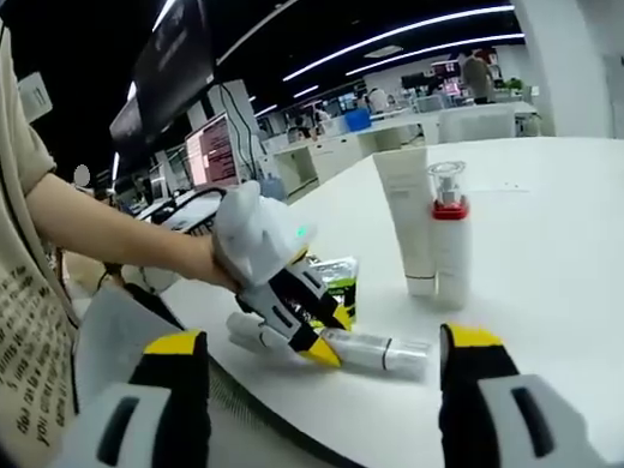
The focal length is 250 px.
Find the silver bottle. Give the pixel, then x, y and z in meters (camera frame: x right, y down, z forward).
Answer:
(382, 353), at (0.065, 0.115, 0.215)

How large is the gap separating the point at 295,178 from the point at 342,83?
270.9cm

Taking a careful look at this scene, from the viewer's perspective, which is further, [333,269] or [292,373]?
[333,269]

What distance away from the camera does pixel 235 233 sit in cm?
18.3

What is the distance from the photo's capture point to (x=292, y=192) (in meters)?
3.957

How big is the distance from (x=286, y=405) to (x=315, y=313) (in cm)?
11.0

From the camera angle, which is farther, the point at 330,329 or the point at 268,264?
the point at 330,329

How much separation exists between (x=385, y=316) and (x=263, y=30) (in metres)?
4.080

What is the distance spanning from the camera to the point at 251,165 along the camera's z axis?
13.081ft

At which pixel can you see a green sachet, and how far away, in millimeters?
(339, 276), 402 millimeters

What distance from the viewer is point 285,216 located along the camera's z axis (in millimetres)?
200

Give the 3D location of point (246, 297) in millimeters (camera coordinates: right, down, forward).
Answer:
(-59, 57, 219)

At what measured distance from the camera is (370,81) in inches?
187.11

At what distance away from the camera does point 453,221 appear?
0.697 ft

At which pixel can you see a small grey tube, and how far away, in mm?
(240, 335), 327 mm

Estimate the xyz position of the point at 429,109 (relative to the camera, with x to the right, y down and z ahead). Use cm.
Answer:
(164.2, -174.0, 296.2)

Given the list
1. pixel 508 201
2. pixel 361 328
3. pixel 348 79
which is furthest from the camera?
pixel 348 79

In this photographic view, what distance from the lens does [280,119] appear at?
197.72 inches

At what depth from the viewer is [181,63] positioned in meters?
0.499

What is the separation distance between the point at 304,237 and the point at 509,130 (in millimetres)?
1193
